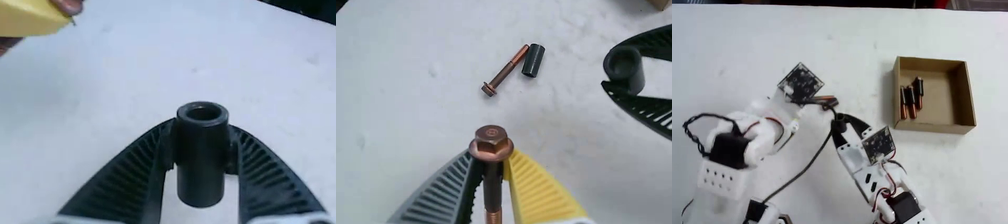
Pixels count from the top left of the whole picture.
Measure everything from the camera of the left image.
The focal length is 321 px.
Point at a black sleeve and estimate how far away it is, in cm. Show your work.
Pixel: (202, 155)
Edge pixels: (200, 101), (200, 208)
Size in the image = 208 - 101 = 107 px
Real size ≈ 4.2 cm
Depth = focal length * real size / size in the image = 321 * 4.2 / 107 = 12.6 cm
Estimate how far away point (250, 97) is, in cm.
33.1
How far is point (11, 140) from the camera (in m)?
0.282
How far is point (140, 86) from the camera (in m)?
0.344
